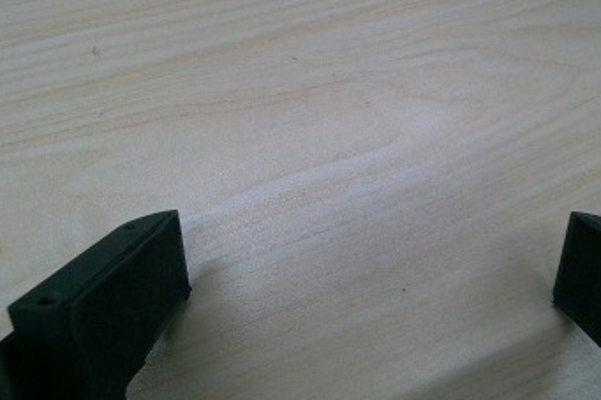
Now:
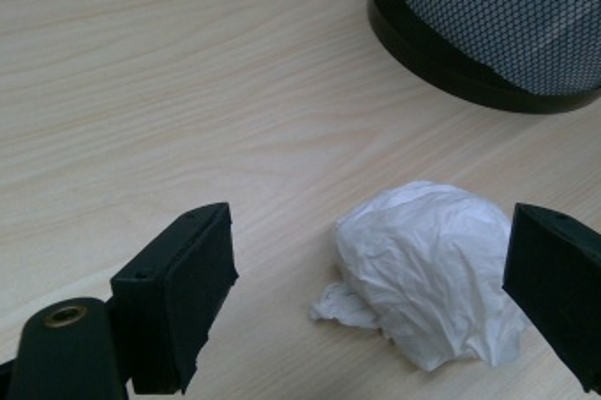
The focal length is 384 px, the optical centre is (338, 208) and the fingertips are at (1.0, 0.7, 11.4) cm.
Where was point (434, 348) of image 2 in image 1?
out of view
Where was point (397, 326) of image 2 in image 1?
out of view
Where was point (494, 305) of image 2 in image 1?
out of view
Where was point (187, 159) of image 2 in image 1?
[434, 35]
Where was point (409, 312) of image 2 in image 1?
out of view
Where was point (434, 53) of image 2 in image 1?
out of view
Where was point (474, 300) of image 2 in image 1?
out of view
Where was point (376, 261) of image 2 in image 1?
out of view
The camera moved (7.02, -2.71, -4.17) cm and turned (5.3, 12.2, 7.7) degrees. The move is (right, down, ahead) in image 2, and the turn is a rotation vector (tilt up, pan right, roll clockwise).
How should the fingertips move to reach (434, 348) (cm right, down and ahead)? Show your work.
Match in image 1: out of view, so can't triangulate
Estimated depth ≈ 13.5 cm
Right of the camera = (x − centre x) × depth ÷ focal length = (434 − 338) × 13.5 ÷ 384 = 3.4 cm
Down from the camera = (y − centre y) × depth ÷ focal length = (348 − 208) × 13.5 ÷ 384 = 4.9 cm
Offset = (right, down, depth) − fingertips = (3.4, 4.9, 13.5) − (1.0, 0.7, 11.4) = (2.4, 4.2, 2.1) cm
Is that point where the fingertips would close? no
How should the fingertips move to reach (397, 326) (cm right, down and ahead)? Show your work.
Match in image 1: out of view, so can't triangulate
Estimated depth ≈ 13.9 cm
Right of the camera = (x − centre x) × depth ÷ focal length = (397 − 338) × 13.9 ÷ 384 = 2.1 cm
Down from the camera = (y − centre y) × depth ÷ focal length = (326 − 208) × 13.9 ÷ 384 = 4.3 cm
Offset = (right, down, depth) − fingertips = (2.1, 4.3, 13.9) − (1.0, 0.7, 11.4) = (1.1, 3.6, 2.5) cm
Is that point where the fingertips would close? no
